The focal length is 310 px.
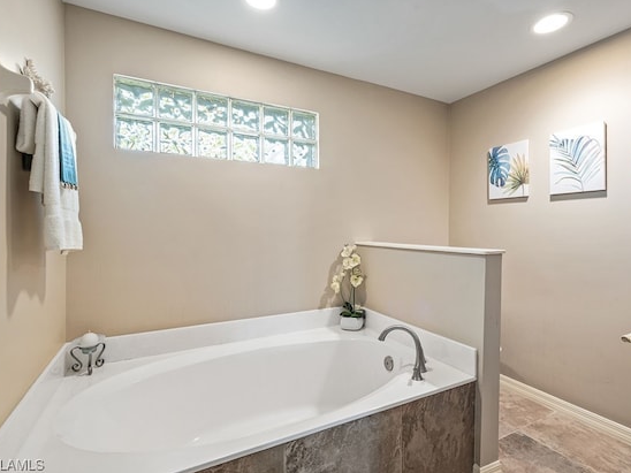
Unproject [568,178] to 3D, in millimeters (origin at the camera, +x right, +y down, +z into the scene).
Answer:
(1738, -397, 2015)

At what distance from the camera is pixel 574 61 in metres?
2.00

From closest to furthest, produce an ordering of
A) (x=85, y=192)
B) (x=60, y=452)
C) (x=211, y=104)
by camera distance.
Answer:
(x=60, y=452)
(x=85, y=192)
(x=211, y=104)

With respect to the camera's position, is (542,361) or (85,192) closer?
(85,192)

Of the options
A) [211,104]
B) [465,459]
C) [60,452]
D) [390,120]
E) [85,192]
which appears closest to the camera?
[60,452]

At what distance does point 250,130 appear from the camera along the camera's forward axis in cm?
222

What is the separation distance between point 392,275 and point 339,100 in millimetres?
1467

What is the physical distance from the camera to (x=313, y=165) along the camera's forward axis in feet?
7.95

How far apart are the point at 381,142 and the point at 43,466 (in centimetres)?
269

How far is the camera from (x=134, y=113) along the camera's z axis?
1943 millimetres

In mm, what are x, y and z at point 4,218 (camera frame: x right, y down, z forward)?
(-1041, -63, 1096)

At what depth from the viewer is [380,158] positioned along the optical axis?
268cm

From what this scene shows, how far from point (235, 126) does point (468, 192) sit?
2112 millimetres

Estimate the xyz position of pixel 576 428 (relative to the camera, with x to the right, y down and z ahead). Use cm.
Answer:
(166, 122, 188)

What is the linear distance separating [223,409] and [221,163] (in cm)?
154

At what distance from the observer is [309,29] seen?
74.7 inches

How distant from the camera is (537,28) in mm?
1783

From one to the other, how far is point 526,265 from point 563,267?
0.84 feet

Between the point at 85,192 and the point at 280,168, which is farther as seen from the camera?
the point at 280,168

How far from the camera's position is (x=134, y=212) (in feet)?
6.21

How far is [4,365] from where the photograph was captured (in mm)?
1078

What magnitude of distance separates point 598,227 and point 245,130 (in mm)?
2427
